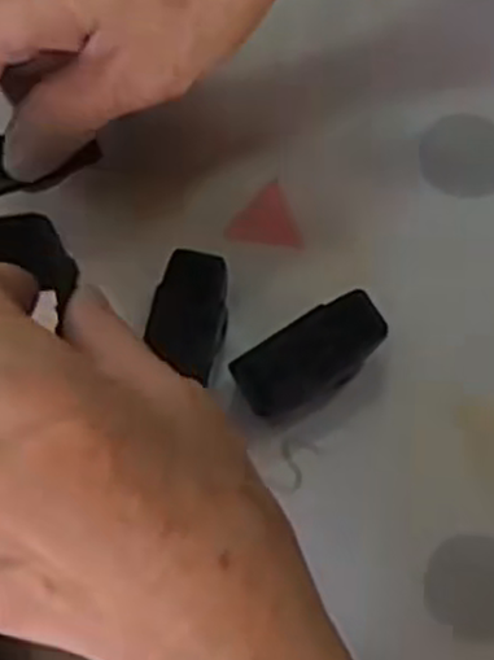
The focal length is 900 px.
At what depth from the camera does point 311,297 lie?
310 mm

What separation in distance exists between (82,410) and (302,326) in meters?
0.097

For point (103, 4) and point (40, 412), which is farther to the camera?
point (103, 4)

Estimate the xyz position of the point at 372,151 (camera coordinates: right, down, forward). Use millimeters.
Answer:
(44, -63, 317)

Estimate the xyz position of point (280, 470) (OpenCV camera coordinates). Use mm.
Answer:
(11, 46, 297)

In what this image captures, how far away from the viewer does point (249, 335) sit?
1.020 feet

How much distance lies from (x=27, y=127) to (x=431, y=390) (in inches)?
5.96

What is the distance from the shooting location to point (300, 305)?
31.0cm

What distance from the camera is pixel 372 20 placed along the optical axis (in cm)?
32.5

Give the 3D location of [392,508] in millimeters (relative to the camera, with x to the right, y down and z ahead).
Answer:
(46, 57, 283)

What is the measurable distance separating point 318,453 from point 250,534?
0.273 ft

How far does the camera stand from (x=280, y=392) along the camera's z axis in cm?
28.6

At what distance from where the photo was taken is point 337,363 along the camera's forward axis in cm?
28.8

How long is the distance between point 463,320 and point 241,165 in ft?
0.310

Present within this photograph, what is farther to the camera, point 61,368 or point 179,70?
point 179,70

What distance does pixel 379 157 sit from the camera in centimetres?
31.6

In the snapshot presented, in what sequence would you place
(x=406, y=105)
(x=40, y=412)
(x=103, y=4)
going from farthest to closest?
(x=406, y=105) → (x=103, y=4) → (x=40, y=412)

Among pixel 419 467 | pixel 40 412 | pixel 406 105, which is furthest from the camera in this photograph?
pixel 406 105

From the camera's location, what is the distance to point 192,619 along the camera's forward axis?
20.9cm

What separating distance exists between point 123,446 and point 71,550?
1.09 inches

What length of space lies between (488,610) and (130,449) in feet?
0.437

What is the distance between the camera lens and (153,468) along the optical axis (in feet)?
0.706
